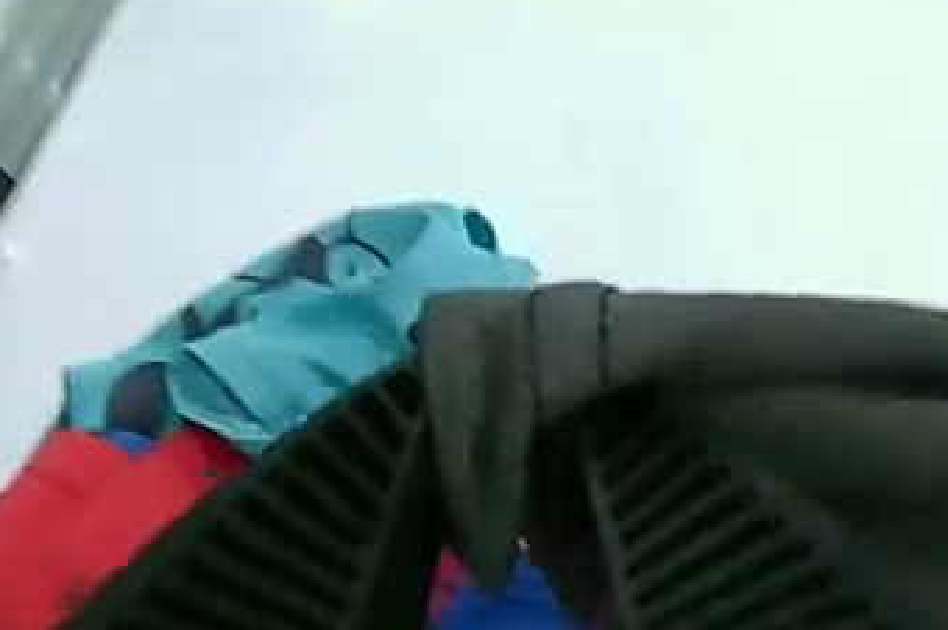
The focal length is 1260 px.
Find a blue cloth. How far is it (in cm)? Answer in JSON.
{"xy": [324, 310], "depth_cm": 41.2}
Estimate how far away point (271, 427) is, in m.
0.390
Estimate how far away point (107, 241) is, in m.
0.575
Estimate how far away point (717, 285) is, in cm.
44.8
